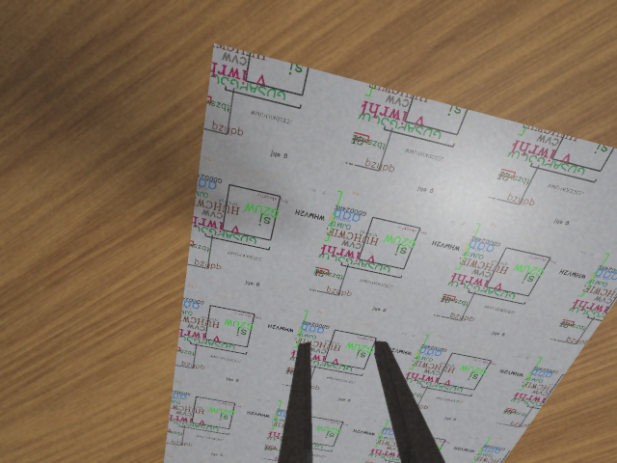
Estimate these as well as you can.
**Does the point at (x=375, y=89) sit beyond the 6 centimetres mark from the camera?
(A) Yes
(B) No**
A

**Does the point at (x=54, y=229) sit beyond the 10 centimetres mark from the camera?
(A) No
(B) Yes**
B

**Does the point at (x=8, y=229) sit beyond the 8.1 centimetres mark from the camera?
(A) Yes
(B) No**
A

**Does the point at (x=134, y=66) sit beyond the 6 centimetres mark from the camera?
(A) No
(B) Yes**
B

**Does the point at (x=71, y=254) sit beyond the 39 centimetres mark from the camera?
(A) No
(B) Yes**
A

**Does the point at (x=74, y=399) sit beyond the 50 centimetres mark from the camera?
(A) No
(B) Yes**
A

